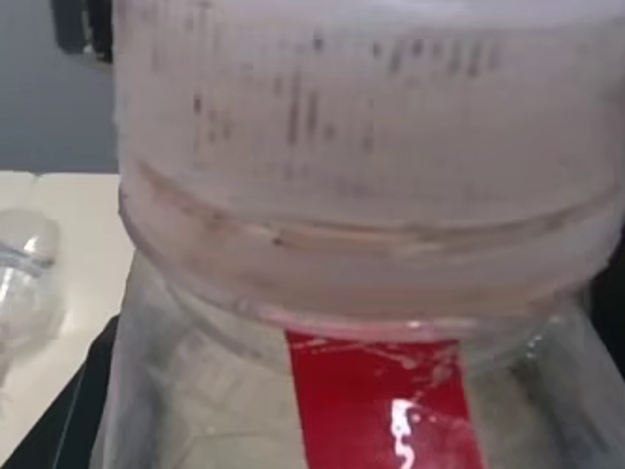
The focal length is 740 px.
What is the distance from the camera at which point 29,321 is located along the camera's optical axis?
39.1 cm

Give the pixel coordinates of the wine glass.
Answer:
(0,310)

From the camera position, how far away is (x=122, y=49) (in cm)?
6.2

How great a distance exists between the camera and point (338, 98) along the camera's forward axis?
0.060 meters

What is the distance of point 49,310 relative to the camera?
0.410 meters

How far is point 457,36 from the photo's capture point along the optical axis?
0.196ft

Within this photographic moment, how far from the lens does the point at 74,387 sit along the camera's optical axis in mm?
72

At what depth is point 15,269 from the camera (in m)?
0.389

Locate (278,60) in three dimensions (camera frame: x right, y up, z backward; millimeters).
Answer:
(-3, 14, -59)

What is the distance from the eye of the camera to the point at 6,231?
40.1 centimetres
